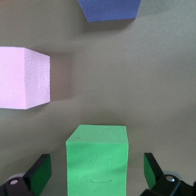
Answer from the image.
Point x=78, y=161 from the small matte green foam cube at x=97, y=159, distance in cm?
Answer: Around 1.9 cm
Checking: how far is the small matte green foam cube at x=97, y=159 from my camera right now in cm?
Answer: Around 15.4 cm
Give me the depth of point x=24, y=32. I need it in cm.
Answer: Around 21.1 cm
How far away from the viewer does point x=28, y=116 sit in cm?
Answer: Around 22.1 cm
